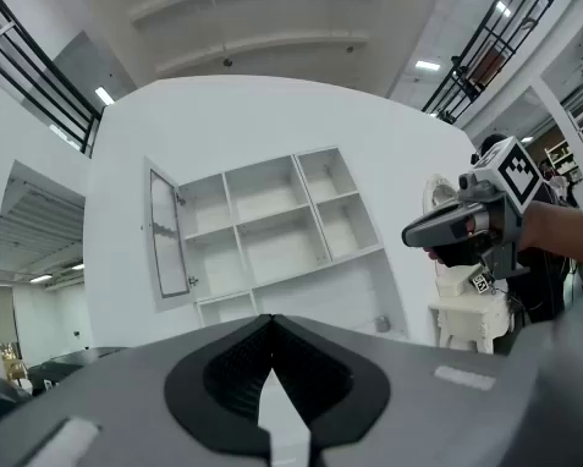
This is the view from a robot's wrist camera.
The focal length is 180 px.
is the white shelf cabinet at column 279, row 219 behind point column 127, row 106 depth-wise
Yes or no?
No.
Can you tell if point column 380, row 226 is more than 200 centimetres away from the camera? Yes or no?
No.
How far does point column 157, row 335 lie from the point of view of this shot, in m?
Somewhere near 0.890 metres.
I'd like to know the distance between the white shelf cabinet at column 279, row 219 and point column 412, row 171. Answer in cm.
I get 118.7 centimetres.
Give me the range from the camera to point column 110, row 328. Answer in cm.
Looks like 84.5 centimetres.
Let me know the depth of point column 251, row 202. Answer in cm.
It's about 113.8 centimetres away.
